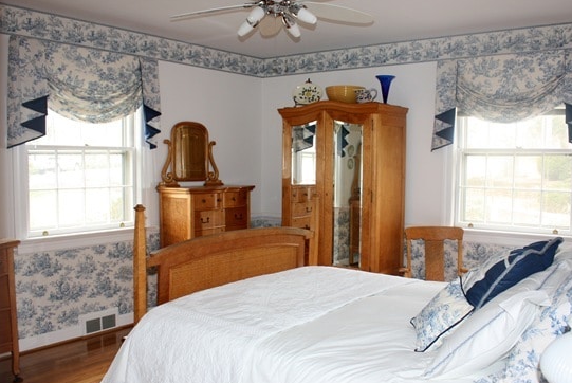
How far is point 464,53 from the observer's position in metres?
4.53

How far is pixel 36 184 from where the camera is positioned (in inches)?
163

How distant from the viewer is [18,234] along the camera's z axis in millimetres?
3989

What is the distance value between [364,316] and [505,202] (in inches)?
104

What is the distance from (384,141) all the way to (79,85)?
94.5 inches

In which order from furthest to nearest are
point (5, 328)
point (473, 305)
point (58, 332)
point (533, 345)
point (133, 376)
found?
1. point (58, 332)
2. point (5, 328)
3. point (133, 376)
4. point (473, 305)
5. point (533, 345)

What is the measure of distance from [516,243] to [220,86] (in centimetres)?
301

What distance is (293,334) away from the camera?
2.11 metres

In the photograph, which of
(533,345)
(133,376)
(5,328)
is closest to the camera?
(533,345)

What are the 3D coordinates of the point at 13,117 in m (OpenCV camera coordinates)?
(-1.86, -0.50, 3.87)

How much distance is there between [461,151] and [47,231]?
11.0 ft

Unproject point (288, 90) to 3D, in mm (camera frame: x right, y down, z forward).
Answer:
(23, -1012, 5608)

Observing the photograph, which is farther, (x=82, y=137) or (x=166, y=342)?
(x=82, y=137)

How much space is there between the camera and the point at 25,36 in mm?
3958

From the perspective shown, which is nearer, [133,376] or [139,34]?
[133,376]

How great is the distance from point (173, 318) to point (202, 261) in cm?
66

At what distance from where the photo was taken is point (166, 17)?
13.6 ft

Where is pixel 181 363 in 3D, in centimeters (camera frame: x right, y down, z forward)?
(-41, 68, 219)

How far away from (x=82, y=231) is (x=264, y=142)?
2.15 meters

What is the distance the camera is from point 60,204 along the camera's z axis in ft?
14.1

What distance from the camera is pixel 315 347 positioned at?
1.98 meters

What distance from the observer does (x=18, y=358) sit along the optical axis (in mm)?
3522
